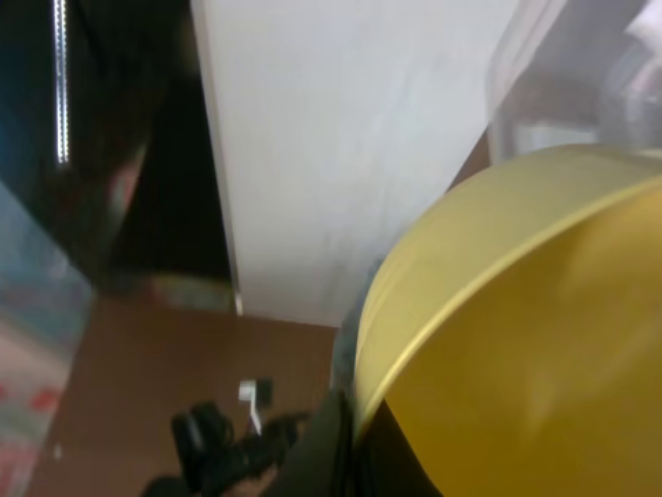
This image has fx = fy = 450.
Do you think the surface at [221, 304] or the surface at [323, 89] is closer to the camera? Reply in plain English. Depth-wise, of the surface at [221, 304] and the surface at [323, 89], the nearer is the surface at [323, 89].
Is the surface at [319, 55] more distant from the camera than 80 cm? No
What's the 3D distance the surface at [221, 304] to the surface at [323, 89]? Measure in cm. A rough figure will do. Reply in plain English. The actual distance between the surface at [221, 304] and the surface at [323, 89] is close to 83 cm.
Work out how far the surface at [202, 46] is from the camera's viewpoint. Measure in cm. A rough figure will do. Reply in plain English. From where the picture was taken, the surface at [202, 46] is about 53 cm away.
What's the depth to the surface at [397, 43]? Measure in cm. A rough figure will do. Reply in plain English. The camera sees the surface at [397, 43] at a depth of 50 cm.
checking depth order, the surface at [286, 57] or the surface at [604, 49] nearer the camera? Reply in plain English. Between the surface at [286, 57] and the surface at [604, 49], the one closer to the camera is the surface at [604, 49].
